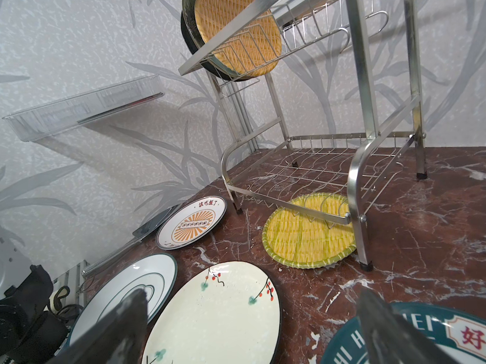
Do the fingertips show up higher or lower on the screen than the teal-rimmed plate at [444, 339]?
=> higher
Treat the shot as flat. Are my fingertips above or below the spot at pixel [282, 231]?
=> below
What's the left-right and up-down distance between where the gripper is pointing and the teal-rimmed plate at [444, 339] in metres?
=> right 0.183 m, then down 0.126 m
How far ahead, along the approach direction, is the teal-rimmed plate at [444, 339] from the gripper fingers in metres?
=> 0.048 m
